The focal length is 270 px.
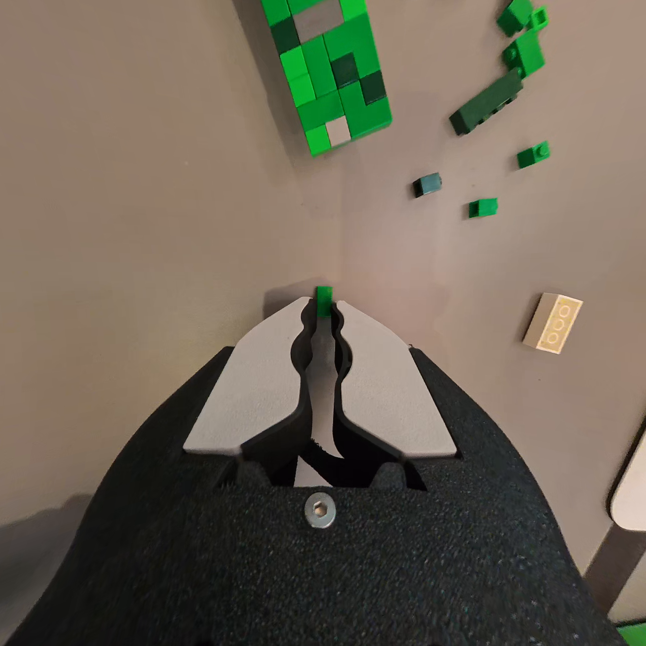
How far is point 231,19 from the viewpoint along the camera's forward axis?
11.4cm

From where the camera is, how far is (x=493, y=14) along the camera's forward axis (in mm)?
125

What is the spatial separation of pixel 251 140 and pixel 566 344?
0.215 meters

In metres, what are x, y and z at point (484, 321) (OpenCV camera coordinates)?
(0.095, -0.001, 0.160)

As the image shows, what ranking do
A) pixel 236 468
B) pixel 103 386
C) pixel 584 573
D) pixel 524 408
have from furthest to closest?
pixel 584 573 > pixel 524 408 > pixel 103 386 > pixel 236 468

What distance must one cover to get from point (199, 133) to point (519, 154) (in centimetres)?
15.7

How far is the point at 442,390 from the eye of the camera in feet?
0.259

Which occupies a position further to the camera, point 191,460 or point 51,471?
point 51,471

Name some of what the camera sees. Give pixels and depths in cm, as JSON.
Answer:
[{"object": "cream brick", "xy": [554, 325], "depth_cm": 15.3}, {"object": "small green brick", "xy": [324, 300], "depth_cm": 14.2}, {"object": "long dark green brick", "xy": [486, 105], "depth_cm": 12.6}, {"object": "desk", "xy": [140, 140], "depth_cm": 12.0}, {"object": "white tray", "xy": [629, 489], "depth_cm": 20.0}]

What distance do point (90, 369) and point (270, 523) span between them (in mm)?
143

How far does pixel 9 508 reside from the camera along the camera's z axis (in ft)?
0.491

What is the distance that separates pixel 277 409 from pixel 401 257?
0.108 metres

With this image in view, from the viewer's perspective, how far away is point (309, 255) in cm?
14.0

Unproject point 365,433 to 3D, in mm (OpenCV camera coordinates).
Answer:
(11, 27, 67)

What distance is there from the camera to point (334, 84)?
0.306 ft

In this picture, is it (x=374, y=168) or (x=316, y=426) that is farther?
(x=316, y=426)

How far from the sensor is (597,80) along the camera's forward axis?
0.137 m

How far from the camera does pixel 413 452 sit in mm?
63
